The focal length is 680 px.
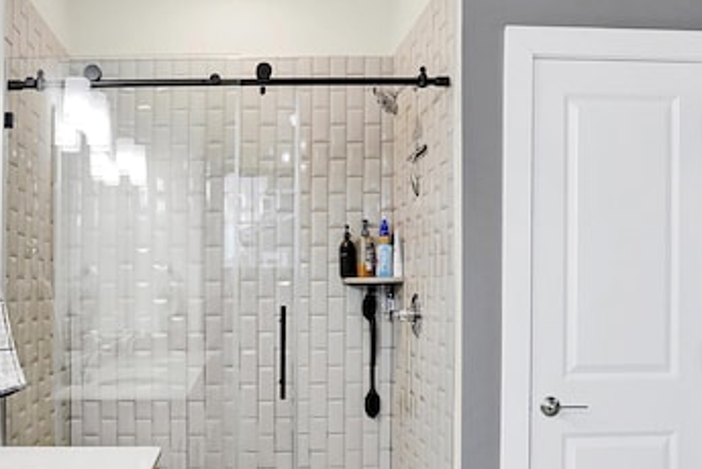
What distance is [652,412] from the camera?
2394mm

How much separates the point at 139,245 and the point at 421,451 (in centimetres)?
138

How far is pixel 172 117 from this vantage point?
264cm

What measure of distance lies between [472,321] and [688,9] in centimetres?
128

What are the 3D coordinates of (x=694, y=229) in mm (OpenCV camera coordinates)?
(1123, -3, 2473)

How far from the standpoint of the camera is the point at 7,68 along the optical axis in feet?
7.73

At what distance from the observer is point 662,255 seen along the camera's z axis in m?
2.45

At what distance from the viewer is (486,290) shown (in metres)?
2.32

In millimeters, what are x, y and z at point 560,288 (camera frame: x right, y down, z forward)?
(678, 188, 2373)

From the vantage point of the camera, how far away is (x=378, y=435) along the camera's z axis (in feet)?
10.3

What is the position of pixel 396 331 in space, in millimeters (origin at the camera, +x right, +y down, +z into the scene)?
(199, 446, 3125)

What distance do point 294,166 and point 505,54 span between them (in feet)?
2.76

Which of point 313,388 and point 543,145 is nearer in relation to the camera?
point 543,145

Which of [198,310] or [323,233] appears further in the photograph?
[323,233]

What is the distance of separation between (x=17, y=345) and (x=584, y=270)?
78.2 inches

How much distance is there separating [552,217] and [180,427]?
1.58 m

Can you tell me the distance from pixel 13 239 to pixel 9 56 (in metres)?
0.66

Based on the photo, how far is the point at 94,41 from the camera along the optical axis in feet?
10.6

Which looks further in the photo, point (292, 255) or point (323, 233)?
point (323, 233)

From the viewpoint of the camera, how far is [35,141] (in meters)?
2.47

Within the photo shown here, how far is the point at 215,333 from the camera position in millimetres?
2612
